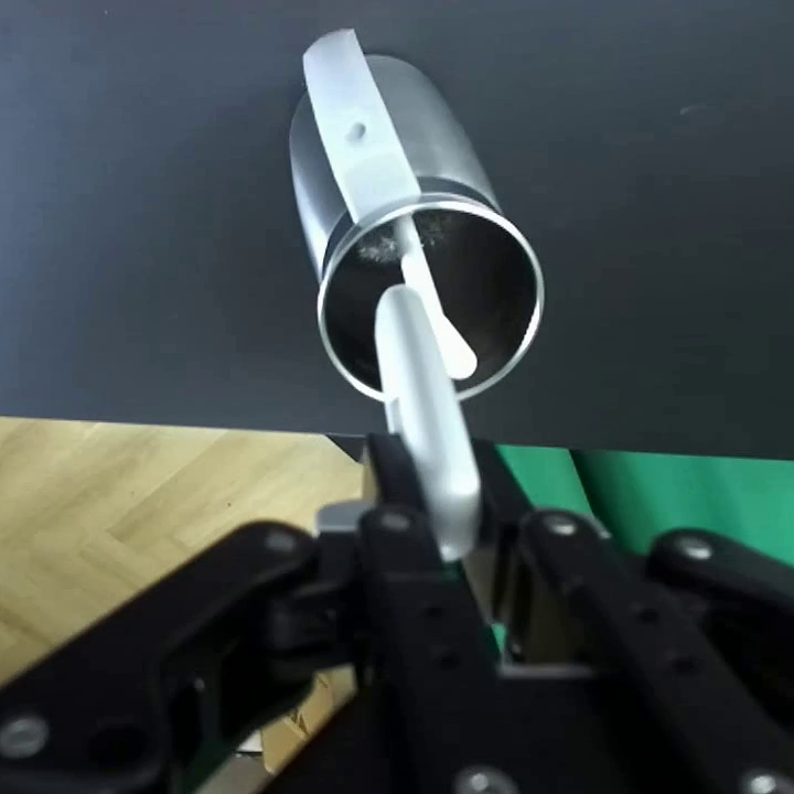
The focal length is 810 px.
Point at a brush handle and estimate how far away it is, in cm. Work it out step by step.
Pixel: (422, 387)
Endpoints: (394, 432), (462, 412)
Size in pixels = √((462 - 394)² + (432 - 412)²) = 71 px
Actual size ≈ 1.4 cm
Distance from the camera = focal length · actual size / size in pixels = 810 · 1.4 / 71 = 16.0 cm
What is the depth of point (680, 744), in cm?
7.6
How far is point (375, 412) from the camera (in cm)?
60.5
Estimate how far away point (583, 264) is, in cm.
54.4
